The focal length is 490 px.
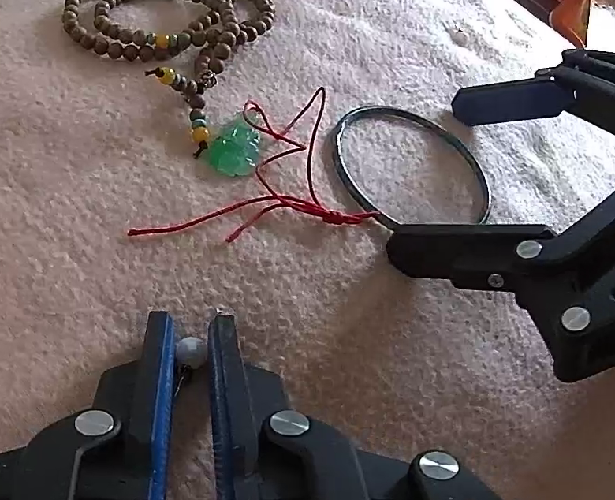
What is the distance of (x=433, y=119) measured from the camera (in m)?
0.212

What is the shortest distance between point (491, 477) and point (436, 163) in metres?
0.121

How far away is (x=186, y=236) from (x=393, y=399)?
0.076 m

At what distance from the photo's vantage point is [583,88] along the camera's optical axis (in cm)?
17.5

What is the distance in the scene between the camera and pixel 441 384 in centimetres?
13.7

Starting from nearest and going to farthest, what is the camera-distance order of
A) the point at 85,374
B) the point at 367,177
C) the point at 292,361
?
the point at 85,374 < the point at 292,361 < the point at 367,177

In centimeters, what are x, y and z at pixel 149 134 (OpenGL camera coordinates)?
(-5.3, 3.9, -15.6)

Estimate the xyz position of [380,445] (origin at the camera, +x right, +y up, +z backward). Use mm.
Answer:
(21, -51, -121)

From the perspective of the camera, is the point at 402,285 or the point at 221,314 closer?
the point at 221,314

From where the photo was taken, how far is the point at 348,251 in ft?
0.503

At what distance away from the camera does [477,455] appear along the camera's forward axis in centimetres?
12.8

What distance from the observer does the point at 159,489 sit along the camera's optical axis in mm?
68

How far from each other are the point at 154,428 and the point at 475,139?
191 mm

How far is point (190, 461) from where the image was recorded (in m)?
0.105

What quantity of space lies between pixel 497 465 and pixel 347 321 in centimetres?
6.5

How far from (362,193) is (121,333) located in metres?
0.095

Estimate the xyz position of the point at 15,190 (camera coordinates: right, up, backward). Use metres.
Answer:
(-0.087, 0.017, -0.127)

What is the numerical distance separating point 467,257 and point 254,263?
6.3cm

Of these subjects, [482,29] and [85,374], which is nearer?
[85,374]

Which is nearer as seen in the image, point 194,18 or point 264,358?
point 264,358

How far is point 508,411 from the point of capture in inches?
5.48

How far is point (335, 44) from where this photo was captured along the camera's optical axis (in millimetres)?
224

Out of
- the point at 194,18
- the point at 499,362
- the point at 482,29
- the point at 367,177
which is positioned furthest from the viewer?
the point at 482,29
